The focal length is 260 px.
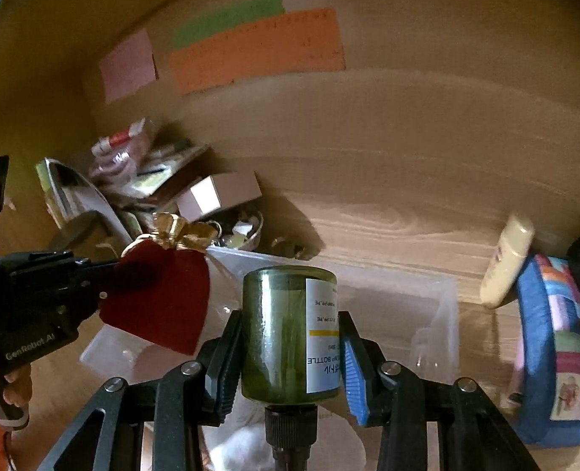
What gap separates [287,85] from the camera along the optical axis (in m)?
0.227

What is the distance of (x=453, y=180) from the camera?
0.210 meters

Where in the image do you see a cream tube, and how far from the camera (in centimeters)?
(506,266), 17.8 centimeters

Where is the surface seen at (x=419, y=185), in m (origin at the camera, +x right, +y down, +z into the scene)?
(0.126, -0.050, 0.230)

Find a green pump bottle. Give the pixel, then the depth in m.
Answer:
(280,333), 0.088 m

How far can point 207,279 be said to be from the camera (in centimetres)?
16.1

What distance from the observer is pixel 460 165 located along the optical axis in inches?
7.82

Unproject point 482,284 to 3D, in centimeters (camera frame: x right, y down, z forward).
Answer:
(20.9, 4.9, 22.2)

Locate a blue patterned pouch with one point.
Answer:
(555,354)

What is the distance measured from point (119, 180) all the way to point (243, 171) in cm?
15.8

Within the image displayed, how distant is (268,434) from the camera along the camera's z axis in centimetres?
8.0

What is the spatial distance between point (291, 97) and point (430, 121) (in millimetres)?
134

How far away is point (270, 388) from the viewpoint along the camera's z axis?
0.263ft

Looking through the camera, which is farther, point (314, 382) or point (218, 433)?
point (218, 433)

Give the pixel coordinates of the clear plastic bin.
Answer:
[441,308]

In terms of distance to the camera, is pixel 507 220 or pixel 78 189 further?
pixel 78 189

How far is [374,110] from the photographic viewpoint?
209 mm

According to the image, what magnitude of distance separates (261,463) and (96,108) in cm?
55.7

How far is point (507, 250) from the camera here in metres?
0.175

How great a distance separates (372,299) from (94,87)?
54.6 centimetres

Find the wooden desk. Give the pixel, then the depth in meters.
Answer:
[377,228], 0.279 meters
